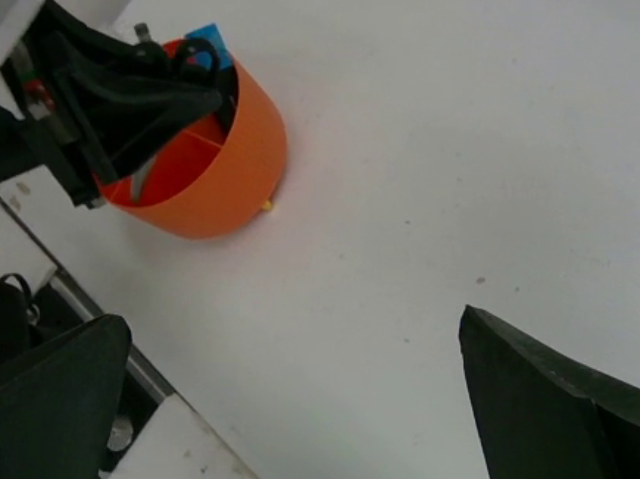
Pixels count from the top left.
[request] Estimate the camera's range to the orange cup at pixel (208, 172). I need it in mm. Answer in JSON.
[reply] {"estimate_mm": 406}
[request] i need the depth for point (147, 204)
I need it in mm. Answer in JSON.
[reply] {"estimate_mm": 450}
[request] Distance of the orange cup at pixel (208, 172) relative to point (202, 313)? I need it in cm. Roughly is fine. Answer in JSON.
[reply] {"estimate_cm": 13}
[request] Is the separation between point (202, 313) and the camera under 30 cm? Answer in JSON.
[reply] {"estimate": false}
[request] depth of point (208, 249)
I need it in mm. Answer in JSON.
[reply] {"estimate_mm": 503}
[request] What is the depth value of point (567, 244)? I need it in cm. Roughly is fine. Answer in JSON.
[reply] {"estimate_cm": 38}
